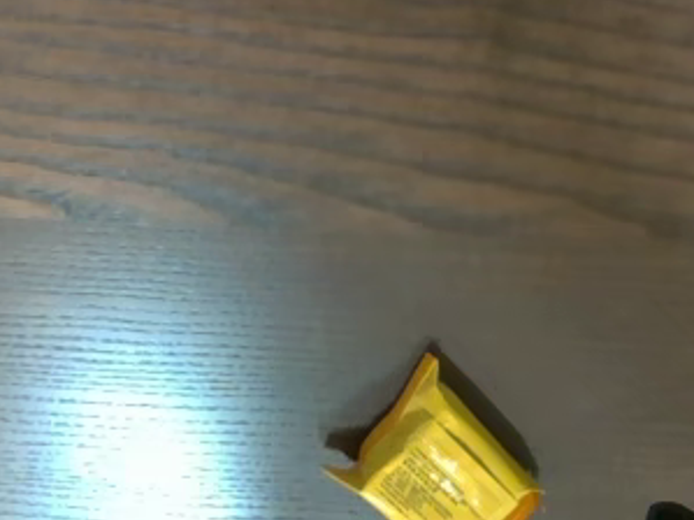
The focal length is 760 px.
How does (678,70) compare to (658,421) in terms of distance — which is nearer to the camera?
(678,70)

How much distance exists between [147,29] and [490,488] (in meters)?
0.207

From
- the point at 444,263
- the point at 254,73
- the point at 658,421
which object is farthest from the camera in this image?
the point at 658,421

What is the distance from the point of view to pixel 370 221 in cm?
28.3

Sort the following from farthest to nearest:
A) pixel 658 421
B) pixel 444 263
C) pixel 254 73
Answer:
pixel 658 421 > pixel 444 263 > pixel 254 73

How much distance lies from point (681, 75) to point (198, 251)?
0.188 m

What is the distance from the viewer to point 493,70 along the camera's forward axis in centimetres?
27.7

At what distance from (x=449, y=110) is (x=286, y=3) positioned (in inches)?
2.73

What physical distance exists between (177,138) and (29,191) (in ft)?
0.189

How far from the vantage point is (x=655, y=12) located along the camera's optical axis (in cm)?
28.1

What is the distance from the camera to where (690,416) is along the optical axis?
0.317 metres

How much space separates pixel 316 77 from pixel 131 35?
0.067m

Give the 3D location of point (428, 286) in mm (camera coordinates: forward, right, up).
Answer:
(292, 30, -10)

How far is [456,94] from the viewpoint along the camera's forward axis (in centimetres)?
27.8

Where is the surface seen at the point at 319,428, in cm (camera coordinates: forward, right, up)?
(29.8, -1.2, -6.7)

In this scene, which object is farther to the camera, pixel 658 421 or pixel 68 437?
pixel 658 421

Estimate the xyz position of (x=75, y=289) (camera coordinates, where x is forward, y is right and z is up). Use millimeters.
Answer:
(274, -102, -11)

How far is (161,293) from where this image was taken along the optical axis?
27.9 cm

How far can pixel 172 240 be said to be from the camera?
0.903ft

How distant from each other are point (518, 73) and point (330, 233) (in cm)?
8.9

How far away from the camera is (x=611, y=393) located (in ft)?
1.018

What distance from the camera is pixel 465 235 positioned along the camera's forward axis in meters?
0.289
